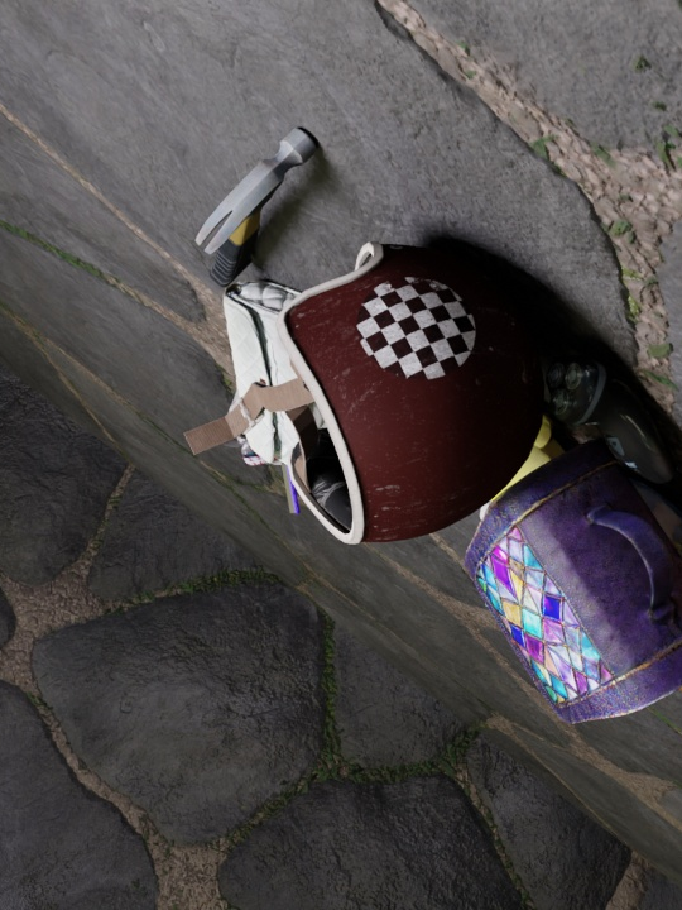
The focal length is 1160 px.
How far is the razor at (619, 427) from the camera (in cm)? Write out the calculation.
Edges: (545, 382), (674, 467)
Actual size across the line of sight ≈ 12.3 cm
Size in the image = √((674 − 545)² + (467 − 382)²) = 154 px
Depth = focal length × actual size / size in the image = 1160 × 12.3 / 154 = 92.6 cm
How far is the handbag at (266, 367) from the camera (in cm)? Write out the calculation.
Edges: (261, 280), (261, 465)
Actual size across the line of sight ≈ 20.2 cm
Size in the image = 465 − 280 = 185 px
Depth = focal length × actual size / size in the image = 1160 × 20.2 / 185 = 126.7 cm
